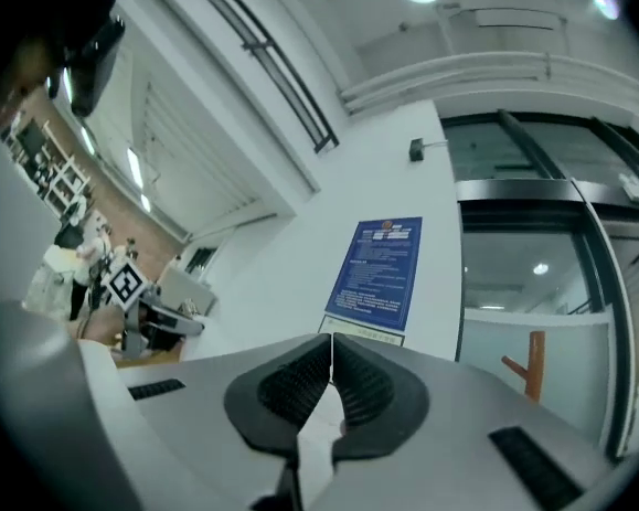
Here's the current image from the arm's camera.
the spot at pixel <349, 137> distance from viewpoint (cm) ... 187.0
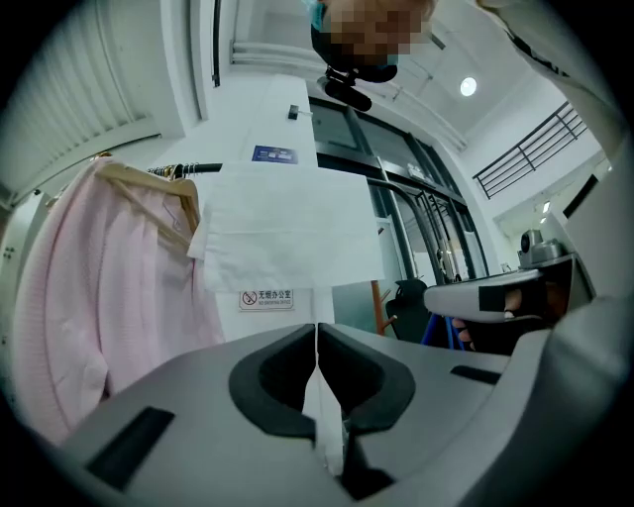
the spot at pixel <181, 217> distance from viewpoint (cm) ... 28.9
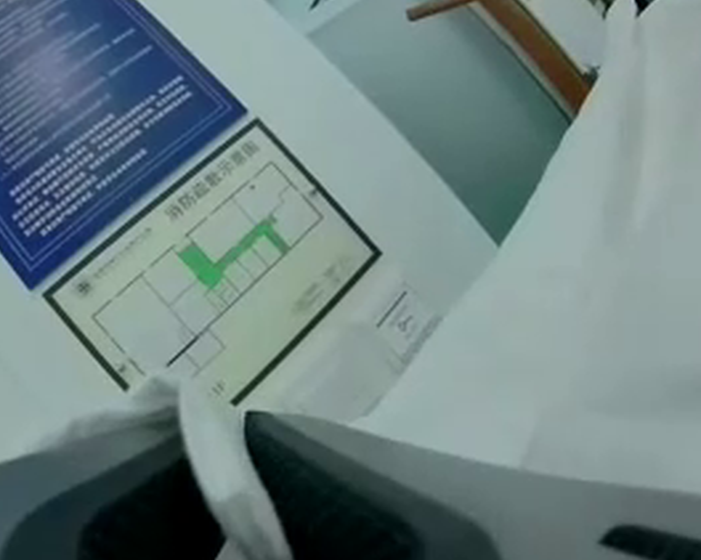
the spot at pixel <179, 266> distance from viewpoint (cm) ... 37.2
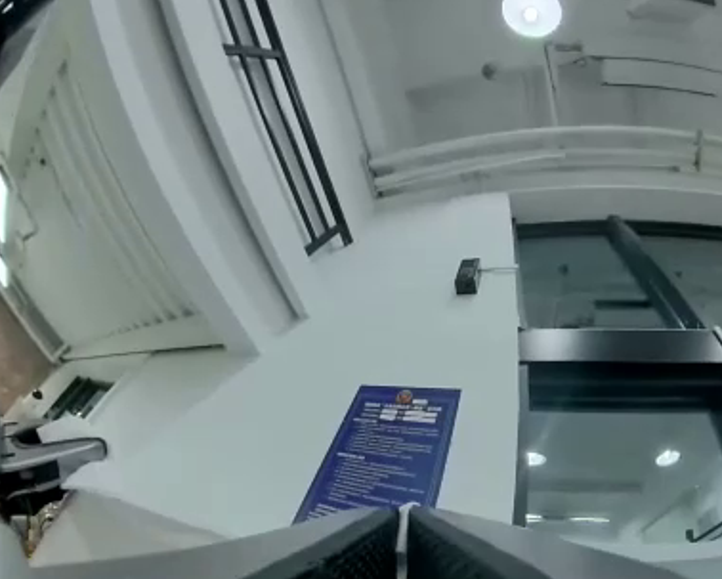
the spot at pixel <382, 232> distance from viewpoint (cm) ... 235.8
